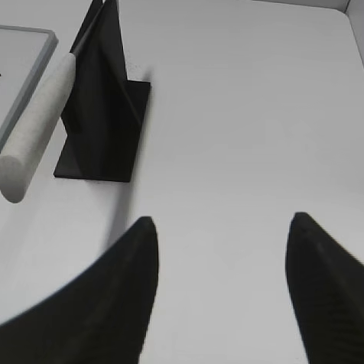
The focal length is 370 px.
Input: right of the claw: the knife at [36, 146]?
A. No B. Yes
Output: A
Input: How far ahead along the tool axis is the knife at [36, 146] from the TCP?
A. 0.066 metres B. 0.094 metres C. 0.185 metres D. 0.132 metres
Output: D
